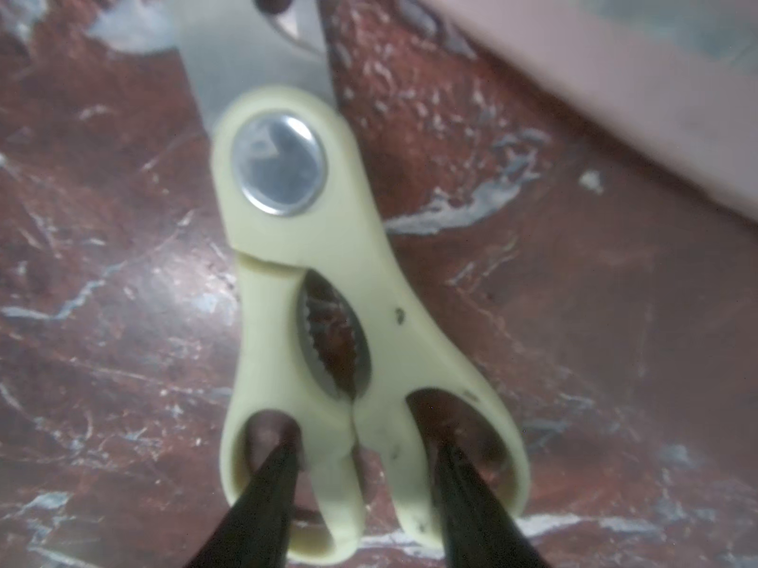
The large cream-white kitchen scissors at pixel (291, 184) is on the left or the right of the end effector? left
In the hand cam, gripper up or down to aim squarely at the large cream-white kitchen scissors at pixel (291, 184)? up
